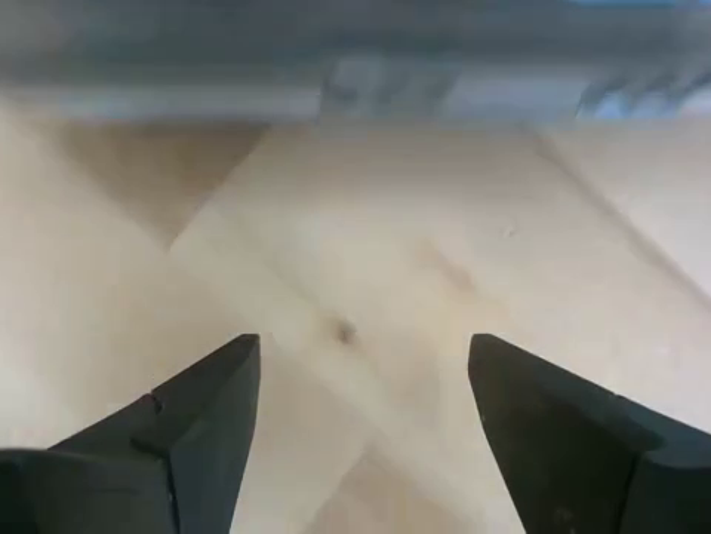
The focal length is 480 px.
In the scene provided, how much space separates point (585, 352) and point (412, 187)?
0.07 meters

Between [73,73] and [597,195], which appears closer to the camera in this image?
[73,73]

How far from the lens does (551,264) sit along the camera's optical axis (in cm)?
13.9

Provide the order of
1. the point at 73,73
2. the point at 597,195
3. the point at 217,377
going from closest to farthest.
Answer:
the point at 217,377 → the point at 73,73 → the point at 597,195

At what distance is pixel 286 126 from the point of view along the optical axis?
0.12 m

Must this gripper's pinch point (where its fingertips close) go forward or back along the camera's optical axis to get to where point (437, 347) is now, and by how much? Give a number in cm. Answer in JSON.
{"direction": "forward", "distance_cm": 2.2}

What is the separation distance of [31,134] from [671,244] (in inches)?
7.00

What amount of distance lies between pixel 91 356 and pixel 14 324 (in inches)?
0.79

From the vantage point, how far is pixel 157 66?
0.374 ft

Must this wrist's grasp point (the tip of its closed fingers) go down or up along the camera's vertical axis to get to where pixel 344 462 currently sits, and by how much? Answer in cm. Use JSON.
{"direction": "down", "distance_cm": 3.2}

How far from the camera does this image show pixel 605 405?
0.07 metres

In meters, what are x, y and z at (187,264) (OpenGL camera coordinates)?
(-0.043, 0.001, -0.119)

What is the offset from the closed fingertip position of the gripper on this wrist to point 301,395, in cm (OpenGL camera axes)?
(-1.7, -1.4, -1.5)

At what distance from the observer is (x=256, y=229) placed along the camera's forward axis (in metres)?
0.12

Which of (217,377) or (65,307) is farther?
(65,307)

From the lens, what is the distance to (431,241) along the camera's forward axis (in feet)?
0.43

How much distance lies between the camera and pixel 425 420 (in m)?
0.13

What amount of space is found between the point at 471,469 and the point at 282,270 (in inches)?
2.95

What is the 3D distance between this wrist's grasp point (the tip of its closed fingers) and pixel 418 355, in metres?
0.03

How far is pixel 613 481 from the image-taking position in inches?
2.55

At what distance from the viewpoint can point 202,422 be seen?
0.218 ft

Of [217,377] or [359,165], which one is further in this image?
[359,165]

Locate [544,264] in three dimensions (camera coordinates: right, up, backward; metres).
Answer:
(0.053, 0.001, -0.139)

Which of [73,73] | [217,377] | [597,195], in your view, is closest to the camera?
[217,377]

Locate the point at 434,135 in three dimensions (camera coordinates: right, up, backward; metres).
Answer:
(0.021, 0.036, -0.133)

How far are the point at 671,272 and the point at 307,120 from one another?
11.4 centimetres

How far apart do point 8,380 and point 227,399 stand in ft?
0.23
